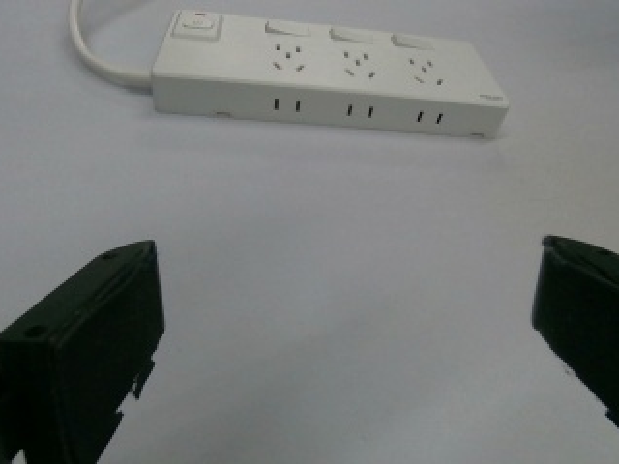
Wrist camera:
Between pixel (242, 393) and pixel (269, 178), which is further from where the shot was taken? Use a full sentence.
Of the two, pixel (269, 178) and pixel (242, 393), the farther is pixel (269, 178).
How far off is the power strip near (331, 74) from whoever took this picture? Use a full sentence.
The power strip near (331, 74) appears at a camera distance of 10.0 inches.
For my depth test, please say which of pixel (231, 435) and the switch near (192, 22) is the farther object. Use a full sentence.
As for pixel (231, 435) and the switch near (192, 22), the farther away is the switch near (192, 22).
